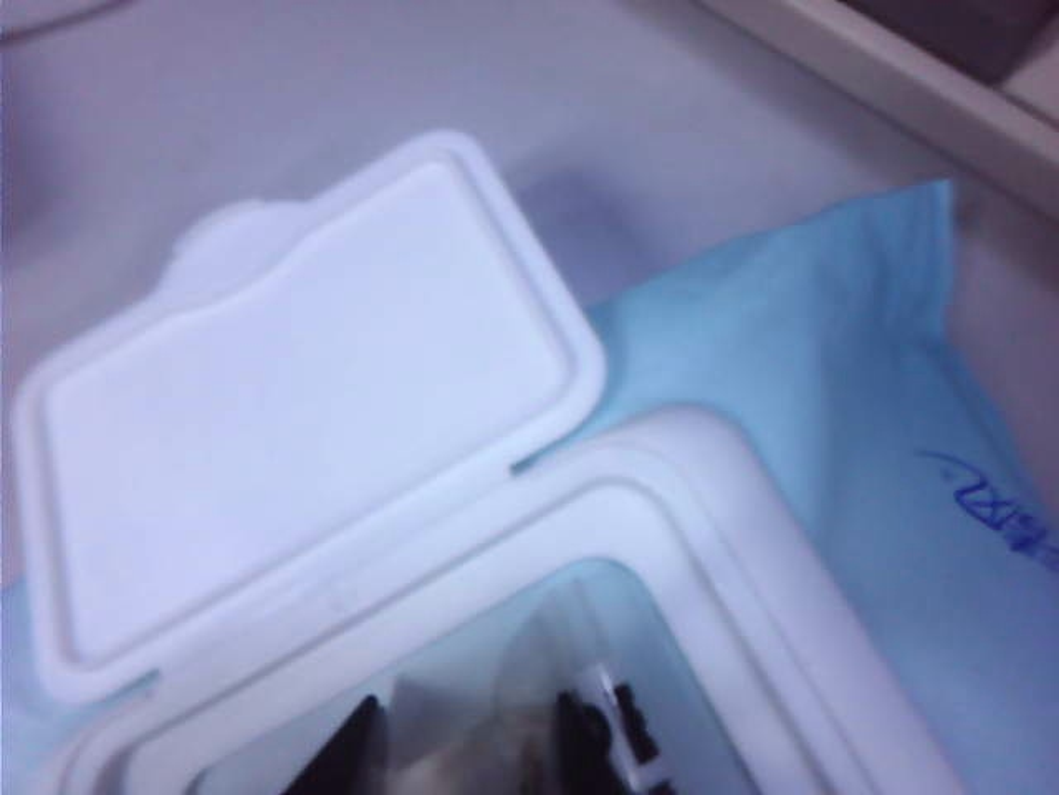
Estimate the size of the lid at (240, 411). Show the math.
Real size ≈ 9.6 cm
Edges: (23, 529), (541, 248)
Size in pixels = √((541 − 23)² + (529 − 248)²) = 589 px
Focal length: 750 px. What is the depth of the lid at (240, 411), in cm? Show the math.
Distance from the camera = focal length × real size ÷ size in pixels = 750 × 9.6 ÷ 589 = 12.2 cm
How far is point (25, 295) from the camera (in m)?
0.17
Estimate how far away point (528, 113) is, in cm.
17.5
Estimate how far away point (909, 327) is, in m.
0.14
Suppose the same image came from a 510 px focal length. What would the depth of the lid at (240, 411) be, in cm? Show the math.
Distance from the camera = focal length × real size ÷ size in pixels = 510 × 9.6 ÷ 589 = 8.3 cm
